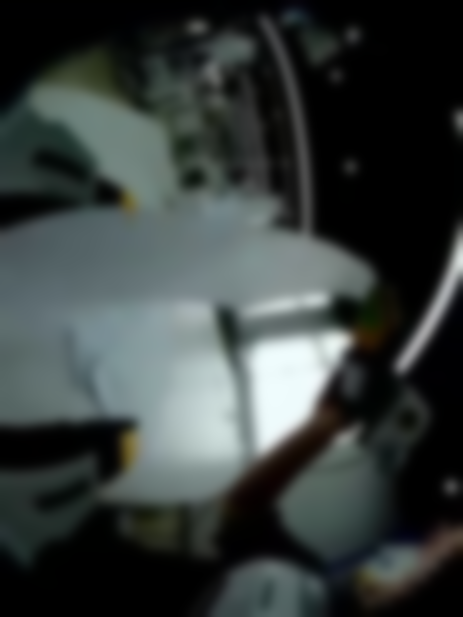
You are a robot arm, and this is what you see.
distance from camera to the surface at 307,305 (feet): 11.9
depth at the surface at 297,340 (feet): 10.2
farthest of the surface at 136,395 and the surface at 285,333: surface at 285,333
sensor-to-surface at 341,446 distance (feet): 6.1
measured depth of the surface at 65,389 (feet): 0.6
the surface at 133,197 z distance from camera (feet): 1.3
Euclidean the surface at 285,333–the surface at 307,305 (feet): 2.7
